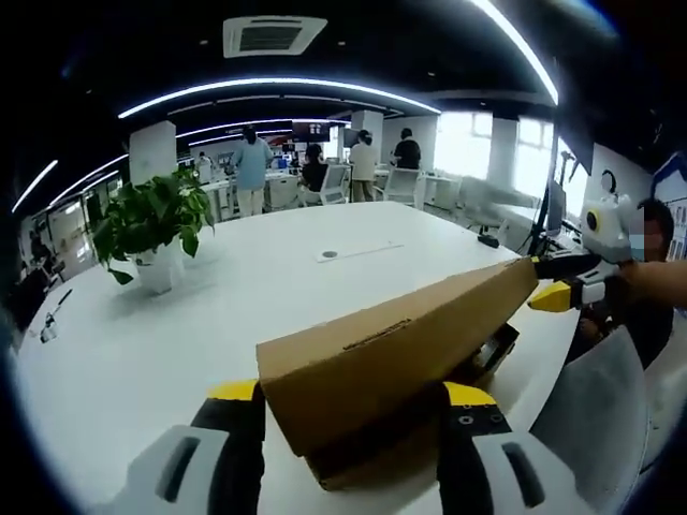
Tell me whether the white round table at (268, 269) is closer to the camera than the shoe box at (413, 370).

no

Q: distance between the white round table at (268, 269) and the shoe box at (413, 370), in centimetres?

50.7 centimetres

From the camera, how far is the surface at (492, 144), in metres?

3.385 metres

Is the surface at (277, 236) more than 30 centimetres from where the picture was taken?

yes

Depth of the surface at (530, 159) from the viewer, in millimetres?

2825 millimetres

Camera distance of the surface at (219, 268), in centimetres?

53.9 centimetres

